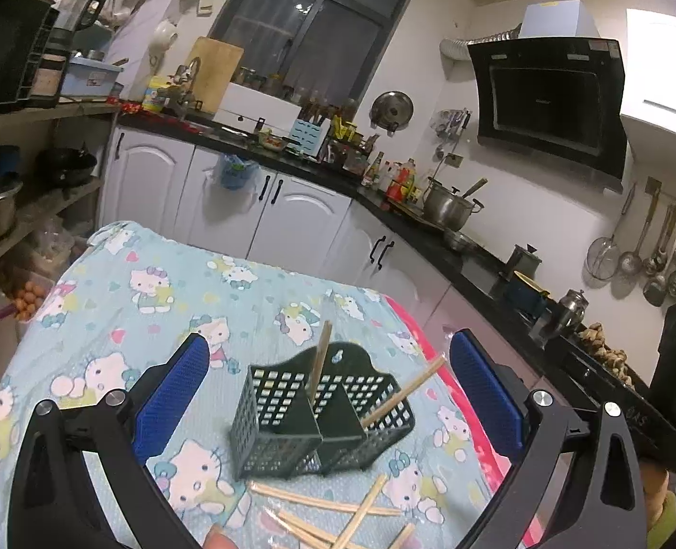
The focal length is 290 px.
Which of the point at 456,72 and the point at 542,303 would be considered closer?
the point at 542,303

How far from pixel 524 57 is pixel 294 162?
1251 millimetres

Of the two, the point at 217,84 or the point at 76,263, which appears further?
the point at 217,84

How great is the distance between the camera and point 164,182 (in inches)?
44.83

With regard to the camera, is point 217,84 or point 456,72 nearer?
point 217,84

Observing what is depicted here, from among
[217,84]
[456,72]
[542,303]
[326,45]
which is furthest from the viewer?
[456,72]

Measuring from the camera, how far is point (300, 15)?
1.413 m

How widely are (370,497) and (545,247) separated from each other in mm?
1191

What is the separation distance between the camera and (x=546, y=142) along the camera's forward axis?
3.133 feet

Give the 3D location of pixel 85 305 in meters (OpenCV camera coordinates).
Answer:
(-0.377, 0.054, 0.319)

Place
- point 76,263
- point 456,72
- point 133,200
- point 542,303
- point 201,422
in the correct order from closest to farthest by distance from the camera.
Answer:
1. point 201,422
2. point 76,263
3. point 542,303
4. point 133,200
5. point 456,72

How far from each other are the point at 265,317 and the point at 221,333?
10.5 cm

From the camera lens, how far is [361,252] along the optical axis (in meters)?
1.303

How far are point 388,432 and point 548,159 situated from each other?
139.0cm

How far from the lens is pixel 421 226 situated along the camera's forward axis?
1.120 metres

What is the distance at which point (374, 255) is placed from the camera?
119.9 centimetres

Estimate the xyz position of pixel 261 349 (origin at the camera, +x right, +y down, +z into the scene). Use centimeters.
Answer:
(-12.1, 12.1, 45.1)

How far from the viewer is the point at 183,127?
1.053m

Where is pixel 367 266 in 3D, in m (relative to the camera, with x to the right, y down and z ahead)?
(0.124, -0.034, 1.236)

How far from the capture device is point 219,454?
26.5 cm

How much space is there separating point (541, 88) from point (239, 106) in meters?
1.662

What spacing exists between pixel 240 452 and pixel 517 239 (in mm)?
1349

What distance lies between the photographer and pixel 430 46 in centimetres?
160.6
